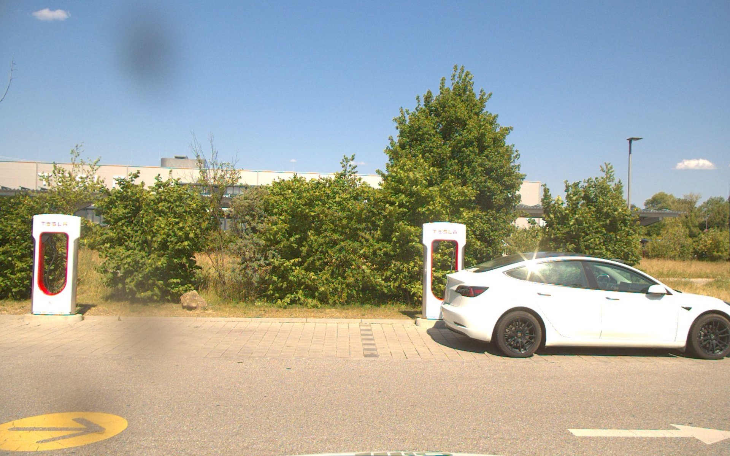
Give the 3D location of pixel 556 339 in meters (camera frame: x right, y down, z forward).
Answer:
(2.67, 1.59, 8.86)

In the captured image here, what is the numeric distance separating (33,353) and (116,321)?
242 cm

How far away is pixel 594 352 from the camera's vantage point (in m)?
9.11

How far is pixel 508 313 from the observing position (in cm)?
884

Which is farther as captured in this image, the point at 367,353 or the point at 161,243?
the point at 161,243

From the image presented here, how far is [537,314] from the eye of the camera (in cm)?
908

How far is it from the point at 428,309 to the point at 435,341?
4.77ft

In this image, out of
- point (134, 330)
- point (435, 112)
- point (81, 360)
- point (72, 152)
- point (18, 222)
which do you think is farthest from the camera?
point (72, 152)

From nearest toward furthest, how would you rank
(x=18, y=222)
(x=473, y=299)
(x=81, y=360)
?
(x=81, y=360), (x=473, y=299), (x=18, y=222)

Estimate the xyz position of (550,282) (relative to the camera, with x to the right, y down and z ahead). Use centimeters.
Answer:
(260, 80, 887)

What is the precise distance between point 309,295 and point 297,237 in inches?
51.9

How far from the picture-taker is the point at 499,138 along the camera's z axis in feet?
55.3

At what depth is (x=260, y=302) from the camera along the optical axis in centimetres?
1355

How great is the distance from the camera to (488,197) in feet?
52.6

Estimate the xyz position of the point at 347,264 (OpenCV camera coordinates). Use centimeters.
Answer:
(-53, 86, 1374)

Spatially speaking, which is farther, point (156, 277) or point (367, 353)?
point (156, 277)

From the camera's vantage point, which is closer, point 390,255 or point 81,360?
point 81,360

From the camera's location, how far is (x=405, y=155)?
53.8ft

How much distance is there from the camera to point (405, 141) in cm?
1711

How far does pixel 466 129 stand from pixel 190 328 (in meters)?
8.97

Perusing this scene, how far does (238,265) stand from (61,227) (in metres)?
3.59

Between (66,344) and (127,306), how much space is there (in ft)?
12.5

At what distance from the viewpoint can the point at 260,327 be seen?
1067cm
